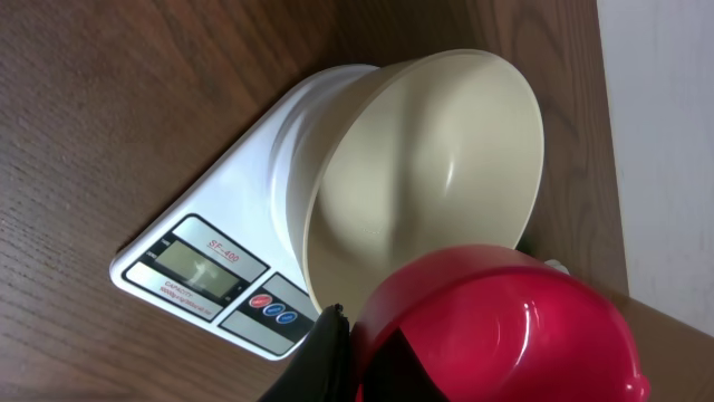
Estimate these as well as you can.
From the viewpoint of this photo, the point at <155, 265> is 21cm away.
From the viewpoint of this photo, the point at <523, 134> is 22cm away.
From the viewpoint of this photo, the point at <527, 300> is 11cm away.
From the viewpoint of this photo, the point at <367, 315> is 8cm away.
From the viewpoint of this photo, the point at <647, 191> is 53cm away.
